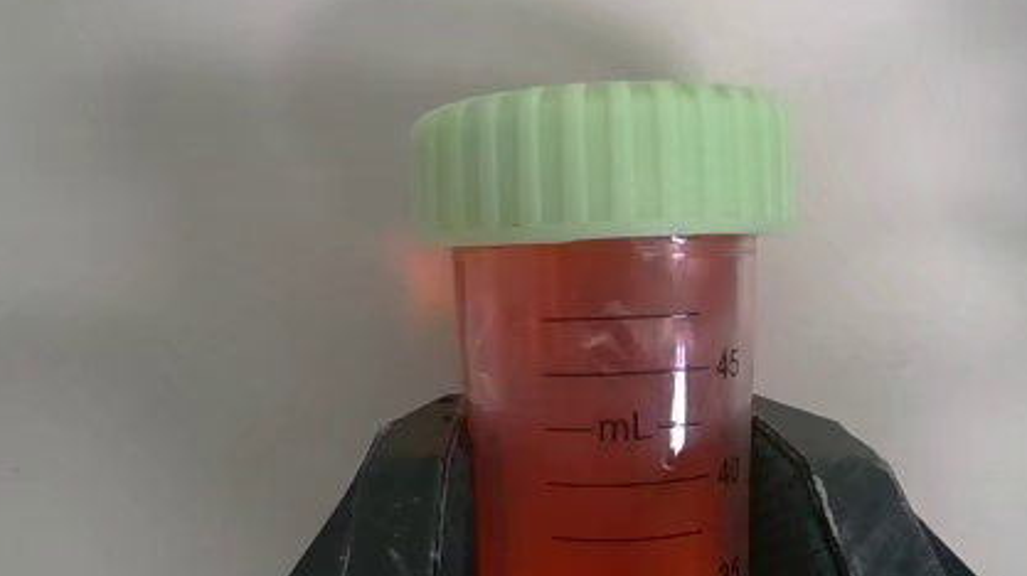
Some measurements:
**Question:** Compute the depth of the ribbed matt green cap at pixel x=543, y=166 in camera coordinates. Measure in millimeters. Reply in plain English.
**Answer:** By my estimate, the ribbed matt green cap at pixel x=543, y=166 is 77 millimeters from the camera.

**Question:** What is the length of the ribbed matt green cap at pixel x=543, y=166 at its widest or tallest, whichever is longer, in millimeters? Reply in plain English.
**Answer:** Lengthwise, the ribbed matt green cap at pixel x=543, y=166 comes in at around 32 millimeters.

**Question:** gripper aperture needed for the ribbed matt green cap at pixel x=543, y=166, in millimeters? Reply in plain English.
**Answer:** The ribbed matt green cap at pixel x=543, y=166 has a width of 12 millimeters.

